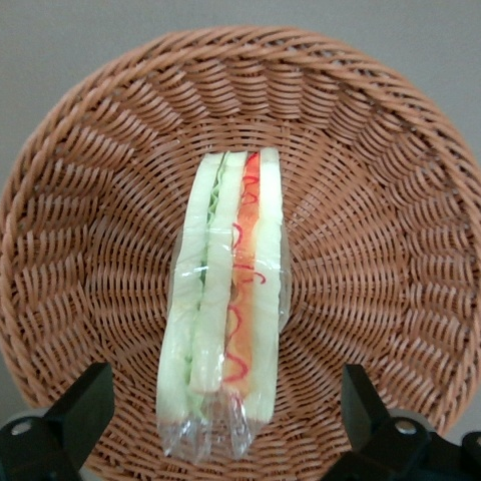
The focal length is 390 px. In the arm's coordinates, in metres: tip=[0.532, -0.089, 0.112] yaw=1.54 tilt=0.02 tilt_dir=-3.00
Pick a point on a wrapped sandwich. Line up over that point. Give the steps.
Wrapped sandwich: at (224, 311)
Going straight down, the gripper lands at: (230, 370)
Offset right in the picture ≈ -0.003 m
Offset up in the picture ≈ 0.023 m
Picture right, in the arm's axes = (cos(yaw), sin(yaw)) = (cos(1.54), sin(1.54)) = (0.031, 1.000)
Picture up, in the arm's axes = (-sin(yaw), cos(yaw)) = (-1.000, 0.031)
Move = offset right · picture right + offset up · picture up = -0.003 · (0.031, 1.000) + 0.023 · (-1.000, 0.031) = (-0.023, -0.002) m
New position = tip + move = (0.532, -0.089) + (-0.023, -0.002) = (0.509, -0.091) m
Distance to move = √((-0.023)² + (-0.002)²) = 0.023 m
Already lined up (within 0.02 m)? 0.023 ≥ 0.02, so no
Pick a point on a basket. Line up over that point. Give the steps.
Basket: at (396, 251)
Going straight down, the gripper lands at: (230, 370)
Offset right in the picture ≈ 0.104 m
Offset up in the picture ≈ 0.033 m
Picture right, in the arm's axes = (cos(yaw), sin(yaw)) = (cos(1.54), sin(1.54)) = (0.031, 1.000)
Picture up, in the arm's axes = (-sin(yaw), cos(yaw)) = (-1.000, 0.031)
Move = offset right · picture right + offset up · picture up = 0.104 · (0.031, 1.000) + 0.033 · (-1.000, 0.031) = (-0.030, 0.105) m
New position = tip + move = (0.532, -0.089) + (-0.030, 0.105) = (0.502, 0.016) m
Distance to move = √((-0.030)² + 0.105²) = 0.109 m
Already lined up (within 0.02 m)? 0.109 ≥ 0.02, so no
